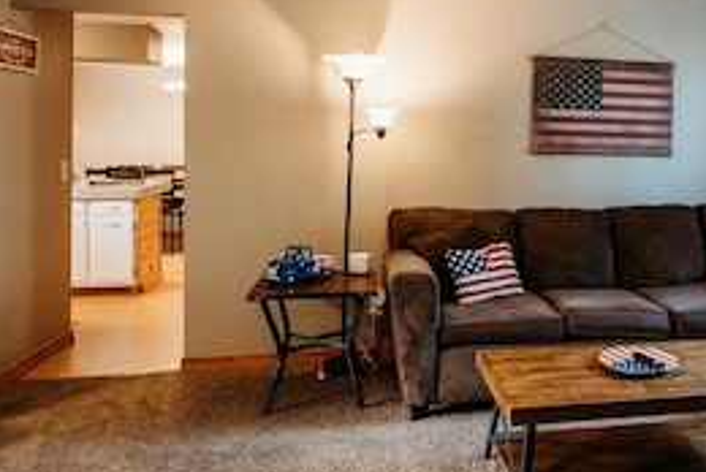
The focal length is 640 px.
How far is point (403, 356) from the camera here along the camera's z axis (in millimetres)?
3107

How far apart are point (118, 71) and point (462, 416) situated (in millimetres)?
6175

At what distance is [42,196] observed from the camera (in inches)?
165

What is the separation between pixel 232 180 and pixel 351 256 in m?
0.88

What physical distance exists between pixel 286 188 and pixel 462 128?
3.73 feet

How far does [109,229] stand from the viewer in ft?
19.2

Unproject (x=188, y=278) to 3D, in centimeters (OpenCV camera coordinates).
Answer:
(-88, 21, 401)

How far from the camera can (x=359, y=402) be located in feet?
10.9

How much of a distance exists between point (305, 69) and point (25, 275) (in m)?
1.95

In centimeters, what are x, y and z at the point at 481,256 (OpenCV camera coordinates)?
(74, 10, 347)

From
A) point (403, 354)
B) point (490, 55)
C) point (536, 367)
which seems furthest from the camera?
point (490, 55)

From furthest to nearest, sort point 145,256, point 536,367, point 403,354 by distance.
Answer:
point 145,256
point 403,354
point 536,367

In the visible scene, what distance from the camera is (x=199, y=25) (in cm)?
383

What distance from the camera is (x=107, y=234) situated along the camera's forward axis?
5852mm

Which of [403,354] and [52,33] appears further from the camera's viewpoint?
[52,33]

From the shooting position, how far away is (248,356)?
4088 mm

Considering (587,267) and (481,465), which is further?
(587,267)

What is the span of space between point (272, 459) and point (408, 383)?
2.17ft

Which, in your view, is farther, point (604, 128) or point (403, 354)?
point (604, 128)

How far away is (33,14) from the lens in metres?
3.99

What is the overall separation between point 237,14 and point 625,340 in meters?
2.82

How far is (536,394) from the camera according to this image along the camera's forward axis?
220cm

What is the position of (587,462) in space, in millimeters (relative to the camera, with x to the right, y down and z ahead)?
(938, 868, 2481)
